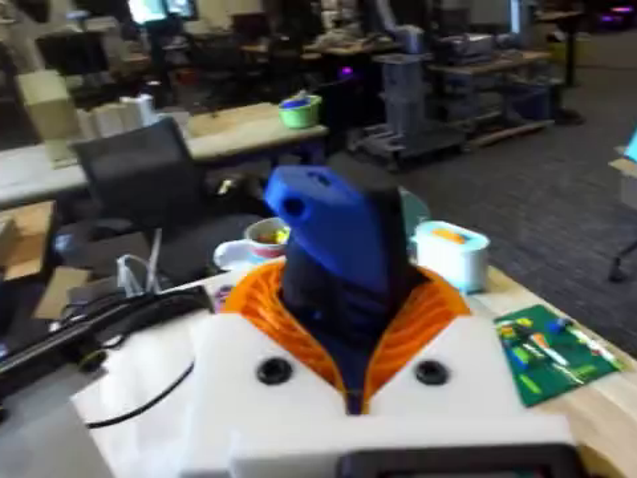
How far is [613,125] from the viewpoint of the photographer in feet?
12.18

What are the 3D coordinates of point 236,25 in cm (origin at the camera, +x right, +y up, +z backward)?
(-65.9, 173.2, -396.0)

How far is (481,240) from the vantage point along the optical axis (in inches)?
31.39

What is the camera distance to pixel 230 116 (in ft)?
8.10

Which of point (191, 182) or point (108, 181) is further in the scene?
point (191, 182)

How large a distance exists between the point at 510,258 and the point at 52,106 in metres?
2.03

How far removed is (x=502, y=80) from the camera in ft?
12.43

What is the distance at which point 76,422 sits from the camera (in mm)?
337

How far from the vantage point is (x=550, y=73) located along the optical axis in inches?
155.67

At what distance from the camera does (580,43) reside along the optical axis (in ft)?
15.27

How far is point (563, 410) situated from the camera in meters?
0.58

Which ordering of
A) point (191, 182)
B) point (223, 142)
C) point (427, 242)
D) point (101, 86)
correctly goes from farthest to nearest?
point (101, 86), point (223, 142), point (191, 182), point (427, 242)

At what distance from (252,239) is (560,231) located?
6.213 feet

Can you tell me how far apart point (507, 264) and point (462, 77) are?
5.978ft

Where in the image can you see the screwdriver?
(340, 246)

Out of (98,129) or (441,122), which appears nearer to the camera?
(98,129)

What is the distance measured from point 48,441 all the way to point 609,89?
217.06 inches

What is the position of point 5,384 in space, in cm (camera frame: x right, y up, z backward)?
(-18.9, -8.8, -30.6)
